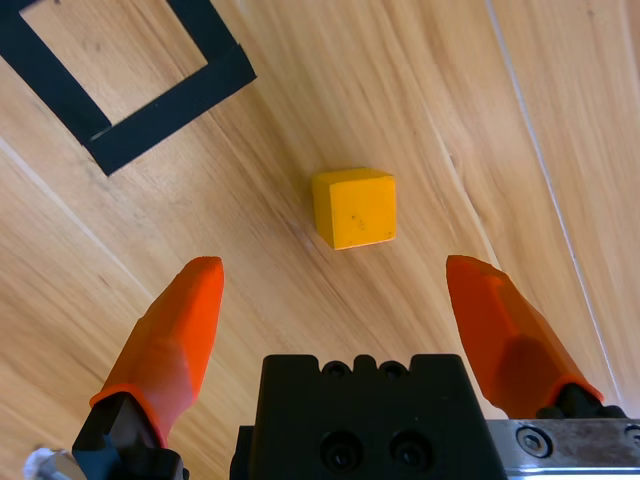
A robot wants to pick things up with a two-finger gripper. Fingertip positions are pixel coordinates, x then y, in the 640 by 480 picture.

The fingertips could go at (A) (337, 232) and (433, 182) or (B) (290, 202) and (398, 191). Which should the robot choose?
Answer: B

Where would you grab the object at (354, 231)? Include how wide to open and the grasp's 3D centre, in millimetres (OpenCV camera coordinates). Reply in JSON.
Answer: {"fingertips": [[334, 139], [352, 259]], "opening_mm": 81, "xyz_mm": [16, -29, 254]}

